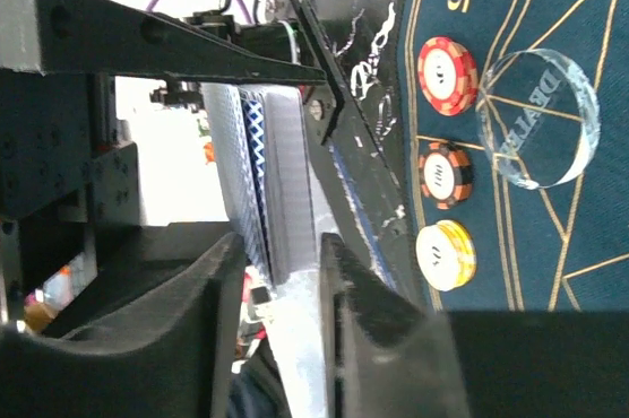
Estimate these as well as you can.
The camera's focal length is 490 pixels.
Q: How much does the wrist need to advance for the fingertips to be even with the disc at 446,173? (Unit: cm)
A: 10.4cm
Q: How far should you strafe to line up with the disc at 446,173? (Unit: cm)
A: 9.1cm to the right
